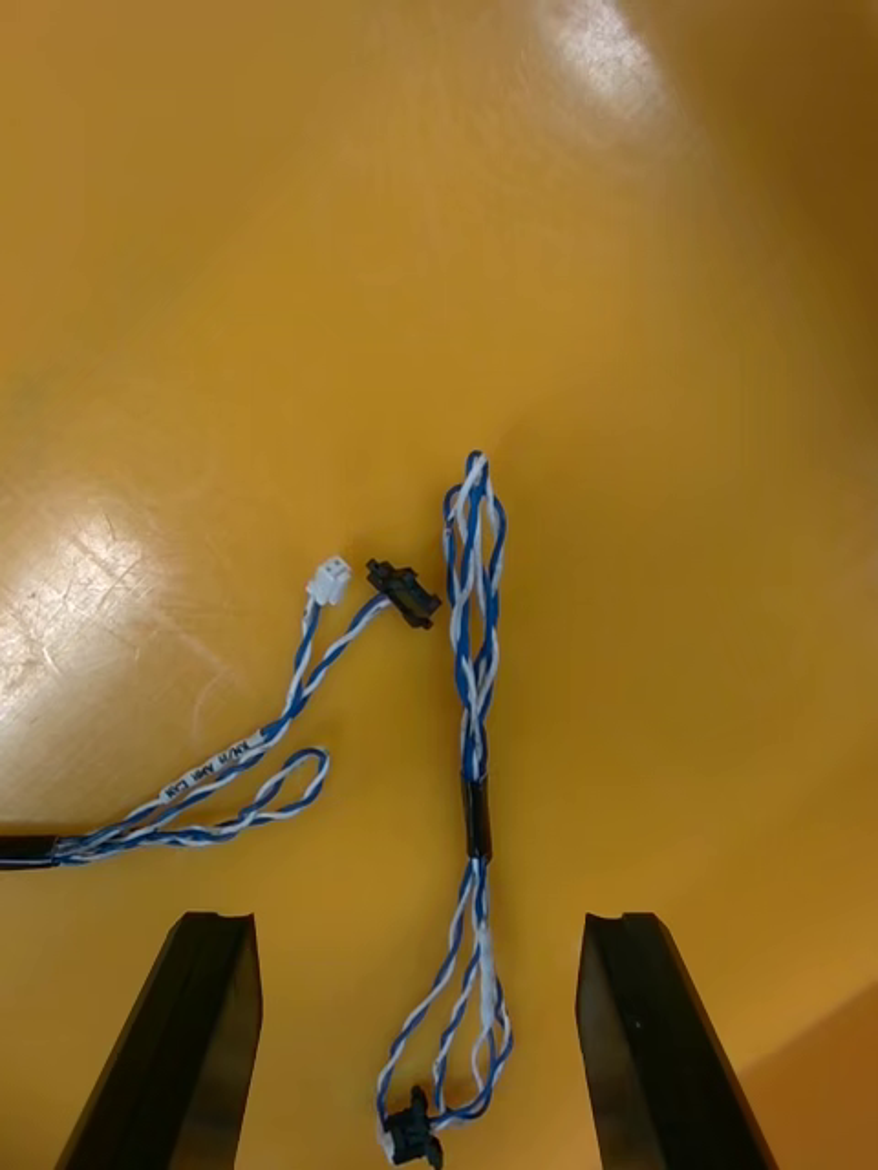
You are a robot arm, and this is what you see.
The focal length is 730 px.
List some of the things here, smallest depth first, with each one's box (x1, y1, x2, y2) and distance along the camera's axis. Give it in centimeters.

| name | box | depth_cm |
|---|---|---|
| blue white twisted cable | [377, 452, 512, 1161] | 12.2 |
| blue white twisted cable | [57, 558, 391, 865] | 13.9 |

